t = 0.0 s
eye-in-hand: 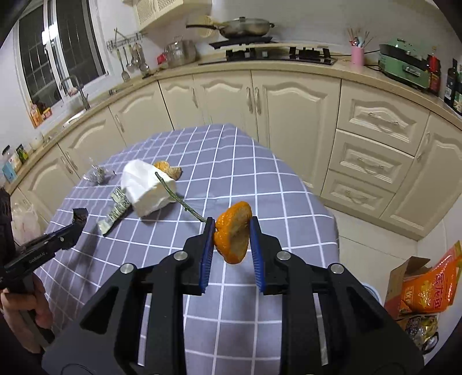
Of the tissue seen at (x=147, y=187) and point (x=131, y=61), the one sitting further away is point (x=131, y=61).
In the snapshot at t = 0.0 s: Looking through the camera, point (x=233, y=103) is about 90.7 cm away.
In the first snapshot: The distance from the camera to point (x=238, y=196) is 23.5 cm.
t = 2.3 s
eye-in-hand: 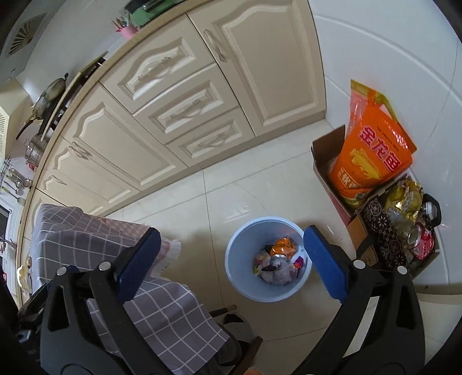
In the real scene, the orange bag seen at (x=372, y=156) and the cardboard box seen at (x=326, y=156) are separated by 27.4 cm, point to point.
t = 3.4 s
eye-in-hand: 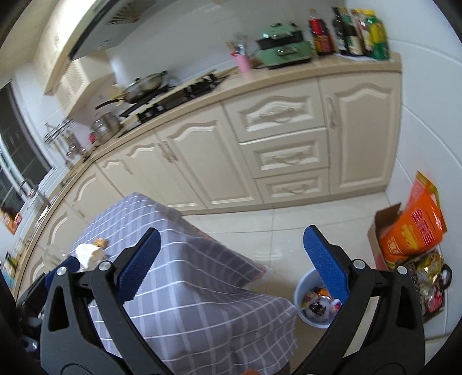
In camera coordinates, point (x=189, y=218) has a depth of 137.0 cm.
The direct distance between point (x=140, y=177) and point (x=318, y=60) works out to 129.9 cm.
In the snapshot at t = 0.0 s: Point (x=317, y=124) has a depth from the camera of 70.1 cm.
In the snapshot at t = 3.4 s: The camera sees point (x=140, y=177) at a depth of 116.1 cm.
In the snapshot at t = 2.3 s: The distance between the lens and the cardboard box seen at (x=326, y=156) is 69.0 cm.
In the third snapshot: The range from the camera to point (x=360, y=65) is 44.3 cm.
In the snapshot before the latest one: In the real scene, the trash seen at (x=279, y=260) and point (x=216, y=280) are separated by 31.1 cm, point to point.
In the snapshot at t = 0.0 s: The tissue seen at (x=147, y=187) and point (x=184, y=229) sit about 7.1 cm from each other.
